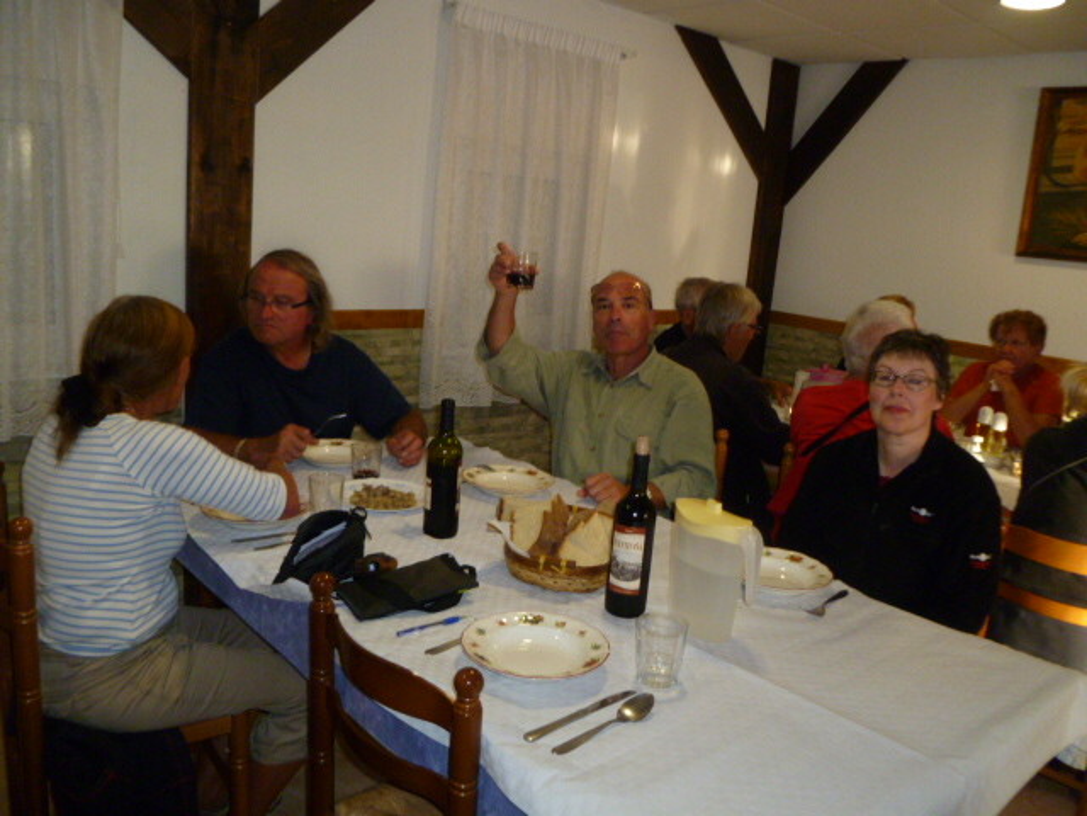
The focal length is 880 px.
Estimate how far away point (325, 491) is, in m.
1.924
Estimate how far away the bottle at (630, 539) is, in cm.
158.9
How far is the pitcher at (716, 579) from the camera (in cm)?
154.8
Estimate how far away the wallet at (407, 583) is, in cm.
158.3
